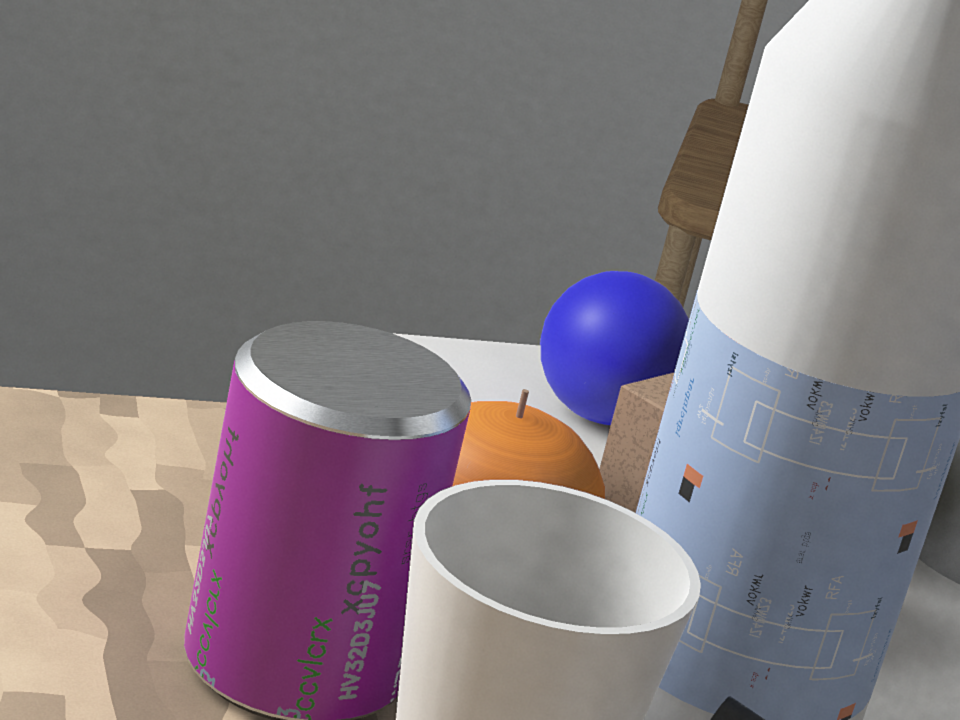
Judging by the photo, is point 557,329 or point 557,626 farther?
point 557,329

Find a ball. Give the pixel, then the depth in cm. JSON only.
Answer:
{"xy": [609, 340], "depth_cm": 86.6}

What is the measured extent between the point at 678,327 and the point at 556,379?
0.184ft

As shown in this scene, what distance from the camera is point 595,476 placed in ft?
2.377

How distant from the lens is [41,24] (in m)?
3.605

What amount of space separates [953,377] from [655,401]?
0.167 meters

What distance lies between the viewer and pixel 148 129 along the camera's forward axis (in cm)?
323.1

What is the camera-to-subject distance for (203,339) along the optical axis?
2573 mm

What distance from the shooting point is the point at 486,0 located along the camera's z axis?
174.33 inches

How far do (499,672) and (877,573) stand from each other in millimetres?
136

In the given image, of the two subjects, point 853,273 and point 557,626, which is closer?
point 557,626

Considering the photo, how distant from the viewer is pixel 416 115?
358.9cm

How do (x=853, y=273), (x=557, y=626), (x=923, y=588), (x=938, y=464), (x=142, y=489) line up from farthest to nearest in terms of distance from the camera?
(x=923, y=588), (x=142, y=489), (x=938, y=464), (x=853, y=273), (x=557, y=626)

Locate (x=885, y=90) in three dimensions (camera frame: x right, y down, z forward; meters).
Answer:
(0.109, -0.073, 0.559)

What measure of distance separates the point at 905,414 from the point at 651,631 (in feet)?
0.346

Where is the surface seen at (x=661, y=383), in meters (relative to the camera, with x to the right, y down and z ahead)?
(0.067, 0.009, 0.762)

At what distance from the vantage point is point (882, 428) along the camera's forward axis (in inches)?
23.36

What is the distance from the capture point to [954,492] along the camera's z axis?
83.3 centimetres
